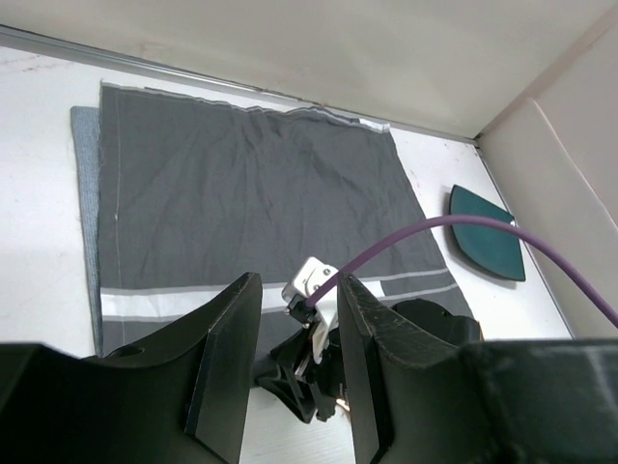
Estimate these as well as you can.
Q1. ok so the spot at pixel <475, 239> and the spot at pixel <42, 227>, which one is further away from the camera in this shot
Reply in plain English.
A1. The spot at pixel <475, 239>, by depth.

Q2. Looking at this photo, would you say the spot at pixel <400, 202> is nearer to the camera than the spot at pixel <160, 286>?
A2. no

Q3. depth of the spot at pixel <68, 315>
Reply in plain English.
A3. I'd estimate 36.8 cm.

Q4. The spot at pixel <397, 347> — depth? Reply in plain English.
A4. Around 7.4 cm.

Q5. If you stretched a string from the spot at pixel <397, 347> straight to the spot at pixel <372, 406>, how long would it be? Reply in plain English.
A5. That's roughly 1.3 cm.

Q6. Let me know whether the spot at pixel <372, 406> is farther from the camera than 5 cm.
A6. yes

